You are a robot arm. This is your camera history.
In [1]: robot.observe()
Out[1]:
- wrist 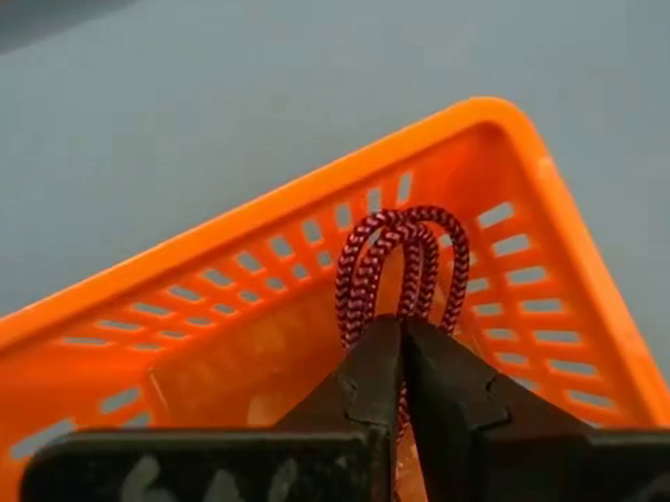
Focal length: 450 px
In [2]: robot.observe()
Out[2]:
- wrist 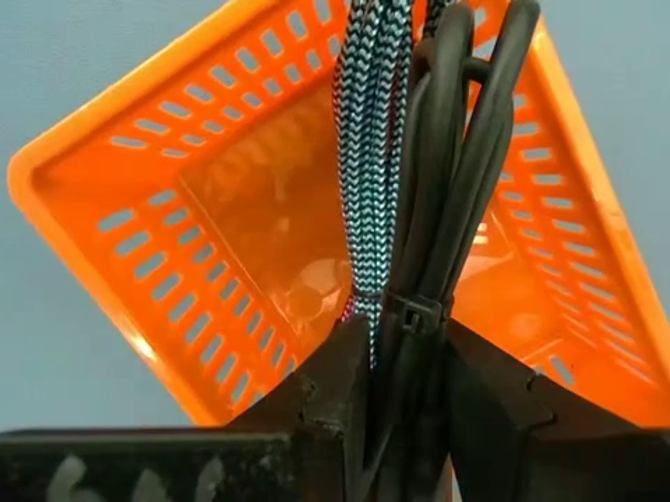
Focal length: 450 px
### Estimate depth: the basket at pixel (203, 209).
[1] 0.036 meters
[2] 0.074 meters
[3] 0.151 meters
3

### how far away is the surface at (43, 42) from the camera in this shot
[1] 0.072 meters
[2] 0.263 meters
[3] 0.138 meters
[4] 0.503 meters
3

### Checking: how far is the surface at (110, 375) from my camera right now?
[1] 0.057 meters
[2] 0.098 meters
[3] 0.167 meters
3

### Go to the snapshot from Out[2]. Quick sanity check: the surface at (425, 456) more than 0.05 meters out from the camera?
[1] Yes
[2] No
1

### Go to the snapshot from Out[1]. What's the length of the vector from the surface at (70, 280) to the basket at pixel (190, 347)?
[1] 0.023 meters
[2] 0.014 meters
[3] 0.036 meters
3

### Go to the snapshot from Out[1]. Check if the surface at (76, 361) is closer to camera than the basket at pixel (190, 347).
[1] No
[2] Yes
2

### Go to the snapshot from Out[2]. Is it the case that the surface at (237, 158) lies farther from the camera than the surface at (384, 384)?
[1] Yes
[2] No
1

